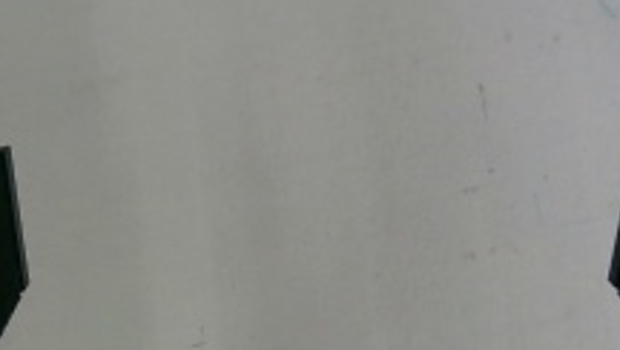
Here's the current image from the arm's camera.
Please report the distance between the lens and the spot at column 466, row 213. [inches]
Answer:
Looks like 10.7 inches.
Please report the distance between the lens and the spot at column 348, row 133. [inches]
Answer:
Looks like 10.5 inches.
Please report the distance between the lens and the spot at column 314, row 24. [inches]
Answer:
Looks like 10.6 inches.
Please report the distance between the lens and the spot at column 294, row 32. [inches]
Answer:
Looks like 10.5 inches.
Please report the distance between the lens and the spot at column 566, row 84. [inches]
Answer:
Looks like 11.1 inches.
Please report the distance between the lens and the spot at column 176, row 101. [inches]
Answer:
Looks like 10.1 inches.
